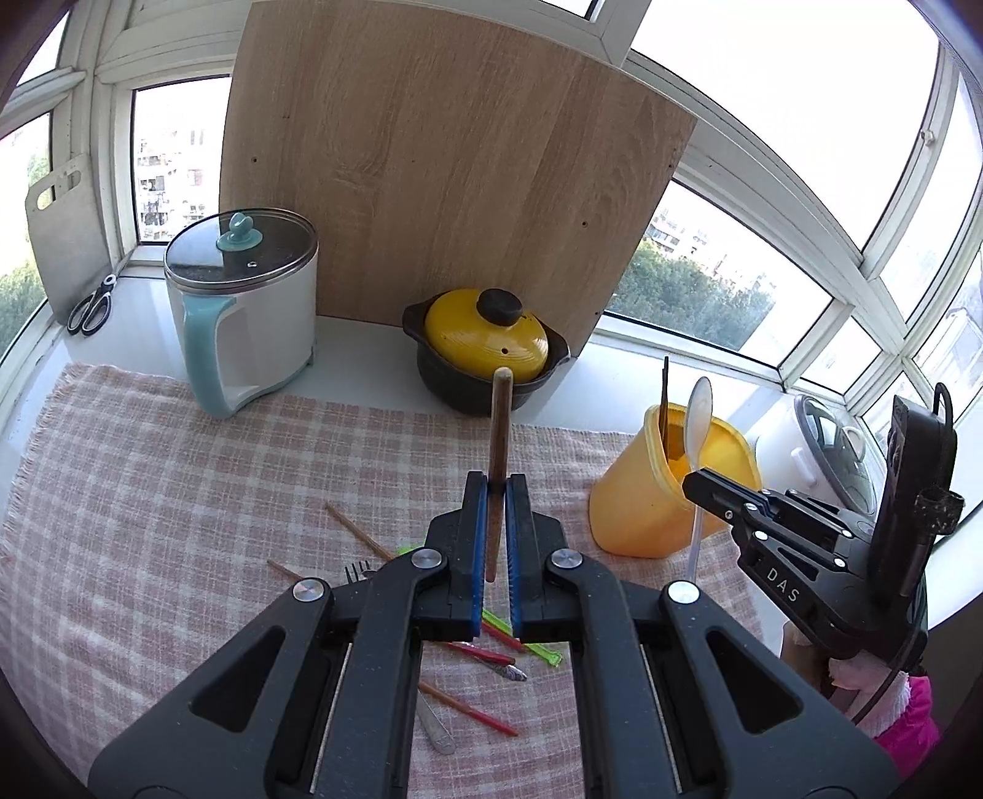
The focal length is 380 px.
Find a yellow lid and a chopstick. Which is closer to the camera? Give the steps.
Yellow lid: pixel (483, 331), depth ≈ 39.1 cm
Chopstick: pixel (438, 694), depth ≈ 22.4 cm
Compare the depths: 22.4 < 39.1
Closer to the camera: chopstick
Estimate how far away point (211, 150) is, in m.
0.350
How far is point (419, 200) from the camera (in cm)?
39.1
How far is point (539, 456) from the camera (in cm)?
43.0
